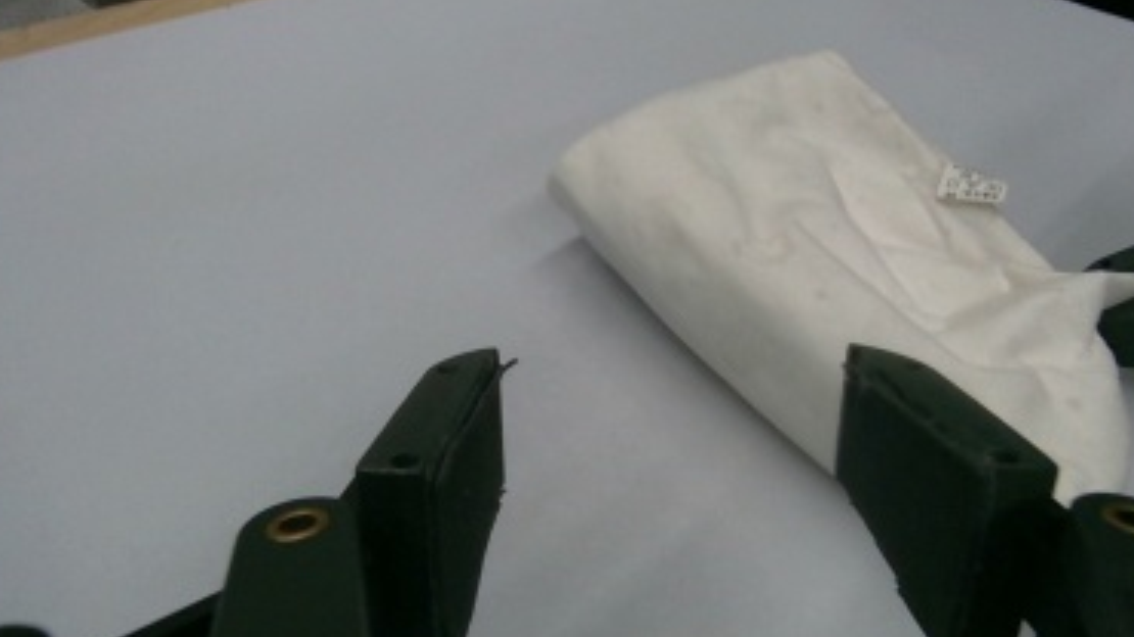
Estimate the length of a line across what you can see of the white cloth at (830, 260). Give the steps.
Actual span: about 15.9 cm
Opposite edges: (621, 116), (1126, 464)
Span in the image = sqrt((1126 - 621)^2 + (464 - 116)^2) = 613 px
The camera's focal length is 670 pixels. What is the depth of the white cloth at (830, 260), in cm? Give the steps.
Depth = focal length * actual span / span in the image = 670 * 15.9 / 613 = 17.4 cm
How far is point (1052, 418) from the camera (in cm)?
15.6
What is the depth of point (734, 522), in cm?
17.1
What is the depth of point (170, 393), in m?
0.192
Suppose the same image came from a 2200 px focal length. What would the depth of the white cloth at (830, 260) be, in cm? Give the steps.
Depth = focal length * actual span / span in the image = 2200 * 15.9 / 613 = 57.1 cm
